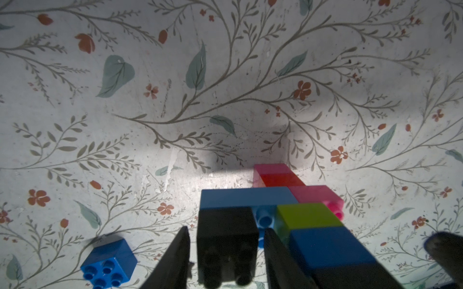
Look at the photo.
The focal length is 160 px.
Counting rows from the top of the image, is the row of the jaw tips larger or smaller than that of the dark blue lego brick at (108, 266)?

The row number is smaller for the jaw tips.

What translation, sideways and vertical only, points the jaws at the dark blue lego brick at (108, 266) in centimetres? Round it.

Move 11cm left and 7cm down.

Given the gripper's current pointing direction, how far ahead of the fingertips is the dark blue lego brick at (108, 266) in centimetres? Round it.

2cm along the approach axis.

